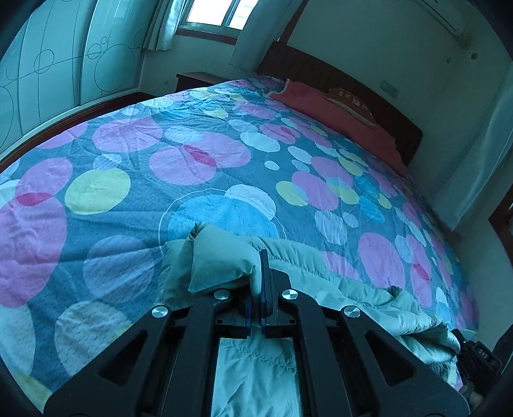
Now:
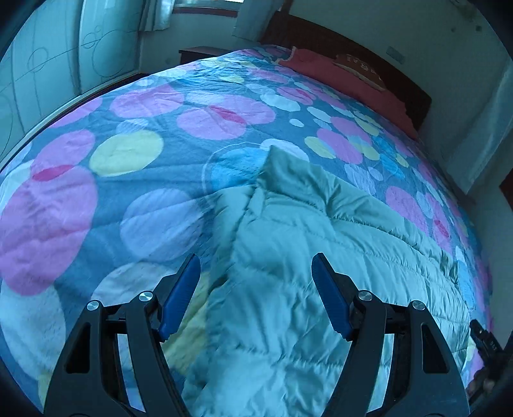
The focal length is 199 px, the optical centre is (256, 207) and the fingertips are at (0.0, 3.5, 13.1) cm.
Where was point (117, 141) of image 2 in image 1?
[91, 177]
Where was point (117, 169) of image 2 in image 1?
[87, 207]
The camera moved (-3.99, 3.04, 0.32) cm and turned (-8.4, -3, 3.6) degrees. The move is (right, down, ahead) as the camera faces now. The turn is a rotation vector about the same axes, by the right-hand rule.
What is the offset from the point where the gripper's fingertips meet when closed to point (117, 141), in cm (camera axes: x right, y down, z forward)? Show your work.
Same point in image 1: (91, 177)
Lens distortion: too large to triangulate
Depth by eye ≈ 20.9 cm
Right of the camera ≈ -19.0 cm
Down from the camera ≈ -8.9 cm
Offset = (right, down, depth) − fingertips = (-19.0, -8.9, 20.9) − (0.0, 3.5, 13.1) = (-19.0, -12.4, 7.8) cm
Would the fingertips close on that exact spot? no
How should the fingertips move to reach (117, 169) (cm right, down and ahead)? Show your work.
Same point in image 1: (87, 207)
Lens distortion: too large to triangulate
Depth by eye ≈ 18.3 cm
Right of the camera ≈ -16.0 cm
Down from the camera ≈ -4.4 cm
Offset = (right, down, depth) − fingertips = (-16.0, -4.4, 18.3) − (0.0, 3.5, 13.1) = (-16.0, -7.9, 5.2) cm
Would the fingertips close on that exact spot? no
